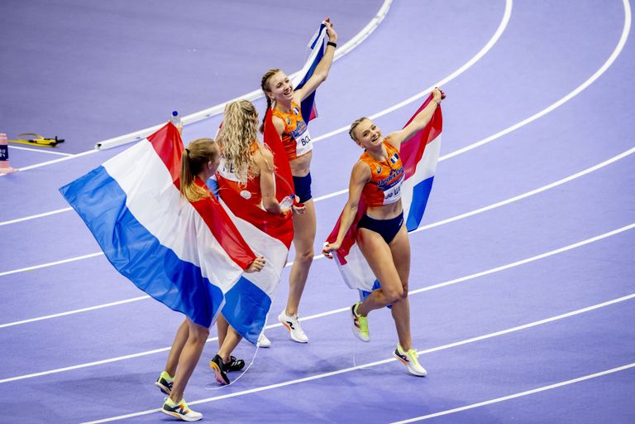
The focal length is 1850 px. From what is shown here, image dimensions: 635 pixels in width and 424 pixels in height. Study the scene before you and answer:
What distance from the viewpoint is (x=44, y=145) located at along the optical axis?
2517 cm

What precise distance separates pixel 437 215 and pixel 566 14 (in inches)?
410

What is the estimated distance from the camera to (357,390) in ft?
53.2

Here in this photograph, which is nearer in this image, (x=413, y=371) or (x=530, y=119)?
(x=413, y=371)

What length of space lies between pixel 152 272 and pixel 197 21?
18.9 metres

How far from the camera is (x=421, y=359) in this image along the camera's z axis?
17078 millimetres

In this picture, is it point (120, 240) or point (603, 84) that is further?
point (603, 84)

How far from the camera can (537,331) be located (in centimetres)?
1764

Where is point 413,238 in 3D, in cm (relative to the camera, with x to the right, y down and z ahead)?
(110, 31, 2106)

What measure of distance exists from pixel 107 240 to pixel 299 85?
4368 millimetres

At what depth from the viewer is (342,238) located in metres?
15.9

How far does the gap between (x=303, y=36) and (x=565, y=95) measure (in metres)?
6.55

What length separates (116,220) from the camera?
48.6 feet

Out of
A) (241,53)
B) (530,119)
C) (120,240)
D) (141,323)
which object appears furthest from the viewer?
(241,53)

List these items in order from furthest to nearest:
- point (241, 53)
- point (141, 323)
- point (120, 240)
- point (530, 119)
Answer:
point (241, 53), point (530, 119), point (141, 323), point (120, 240)

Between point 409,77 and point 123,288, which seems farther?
point 409,77

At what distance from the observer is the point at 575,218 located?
2131 centimetres

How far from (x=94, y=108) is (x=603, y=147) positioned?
7693 millimetres

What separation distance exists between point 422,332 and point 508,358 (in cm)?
121

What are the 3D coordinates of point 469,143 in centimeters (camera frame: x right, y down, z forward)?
(201, -91, 2458)

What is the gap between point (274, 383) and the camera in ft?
53.8

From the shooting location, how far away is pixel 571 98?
2631cm

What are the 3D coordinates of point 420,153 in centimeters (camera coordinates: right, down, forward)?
(98, -55, 1759)
